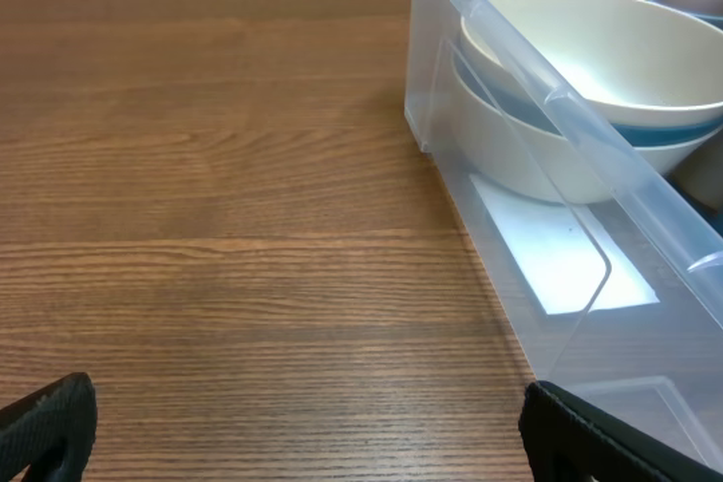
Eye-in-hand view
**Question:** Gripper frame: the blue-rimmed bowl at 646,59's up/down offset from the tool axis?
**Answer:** up by 5.4cm

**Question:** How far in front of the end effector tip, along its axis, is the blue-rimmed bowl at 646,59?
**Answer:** 26.5cm

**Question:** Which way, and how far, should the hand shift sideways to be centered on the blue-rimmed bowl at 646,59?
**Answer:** right by 23.9cm

